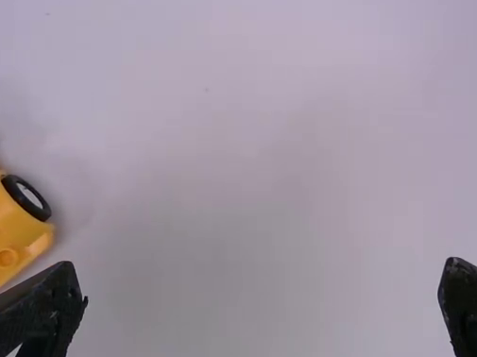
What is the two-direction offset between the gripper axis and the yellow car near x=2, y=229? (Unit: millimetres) Move the gripper 109 millimetres to the left and 27 millimetres down.
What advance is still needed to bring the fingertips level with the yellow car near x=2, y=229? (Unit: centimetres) 5.3 centimetres from the fingertips.
